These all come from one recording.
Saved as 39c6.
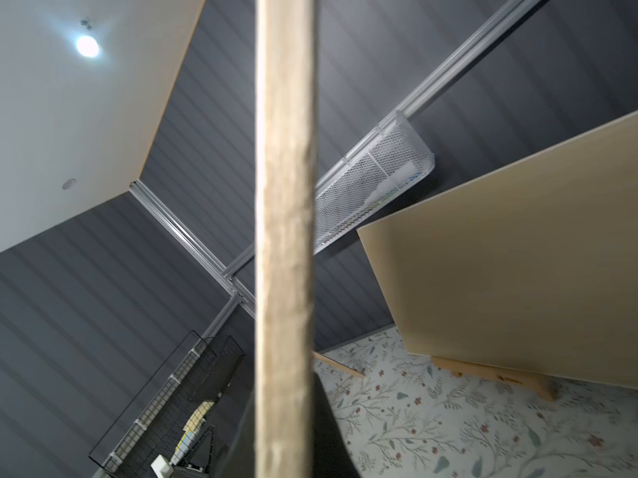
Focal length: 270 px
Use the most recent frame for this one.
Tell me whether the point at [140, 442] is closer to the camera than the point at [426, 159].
no
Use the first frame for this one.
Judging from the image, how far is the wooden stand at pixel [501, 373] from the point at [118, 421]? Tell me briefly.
Around 86 centimeters, point to point.
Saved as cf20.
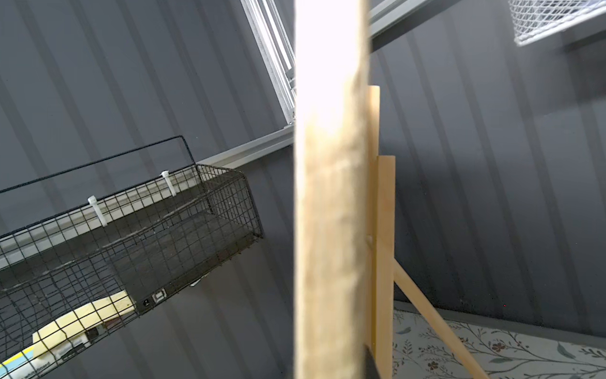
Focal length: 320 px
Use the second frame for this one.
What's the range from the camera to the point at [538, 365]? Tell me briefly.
37 centimeters from the camera.
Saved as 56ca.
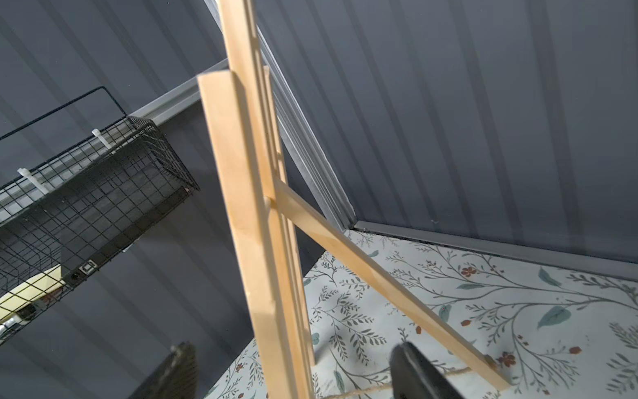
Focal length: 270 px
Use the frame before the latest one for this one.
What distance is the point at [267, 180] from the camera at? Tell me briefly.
Roughly 59 centimeters.
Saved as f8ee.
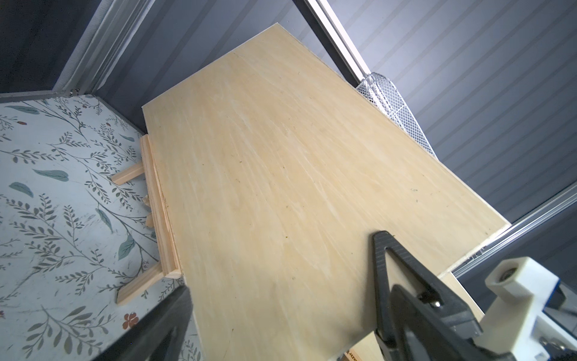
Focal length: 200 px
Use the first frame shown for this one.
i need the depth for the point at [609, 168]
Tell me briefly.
Maybe 33 centimeters.
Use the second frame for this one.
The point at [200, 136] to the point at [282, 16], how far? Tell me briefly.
roughly 26 centimeters
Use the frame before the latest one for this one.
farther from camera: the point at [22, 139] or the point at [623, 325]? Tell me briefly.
The point at [22, 139], by depth.
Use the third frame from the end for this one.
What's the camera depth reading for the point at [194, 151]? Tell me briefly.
53 centimeters.
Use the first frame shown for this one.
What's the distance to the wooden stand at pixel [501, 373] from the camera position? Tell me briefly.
Estimated at 49 centimeters.
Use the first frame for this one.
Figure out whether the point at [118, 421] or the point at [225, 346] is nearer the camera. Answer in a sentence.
Pretty sure it's the point at [118, 421].
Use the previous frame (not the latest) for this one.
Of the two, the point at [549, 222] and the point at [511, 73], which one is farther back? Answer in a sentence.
I'd go with the point at [549, 222].
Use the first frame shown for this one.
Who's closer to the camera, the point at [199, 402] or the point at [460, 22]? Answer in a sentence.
The point at [460, 22] is the nearer one.
